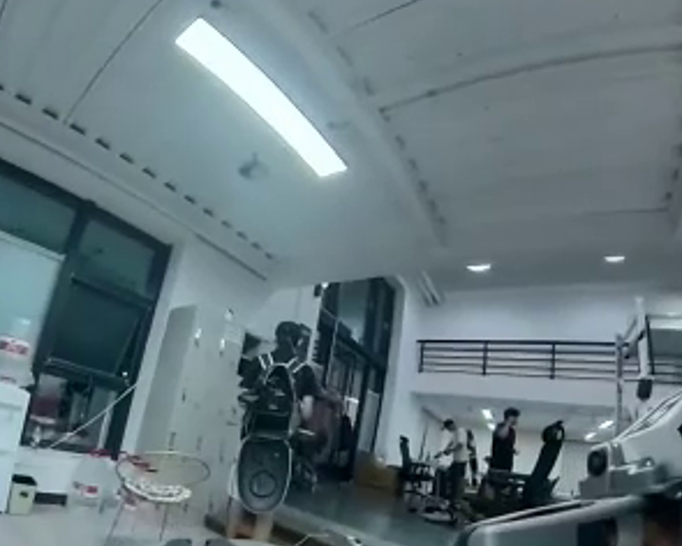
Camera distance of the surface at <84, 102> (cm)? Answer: Around 202.8 centimeters.
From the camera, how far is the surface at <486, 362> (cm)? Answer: Around 793.1 centimeters.
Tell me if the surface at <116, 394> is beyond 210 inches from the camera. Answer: No.
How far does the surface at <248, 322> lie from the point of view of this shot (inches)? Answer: Around 150.6 inches.
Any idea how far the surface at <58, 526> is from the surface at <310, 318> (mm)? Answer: Around 3991 millimeters.
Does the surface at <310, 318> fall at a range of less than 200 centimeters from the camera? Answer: No.
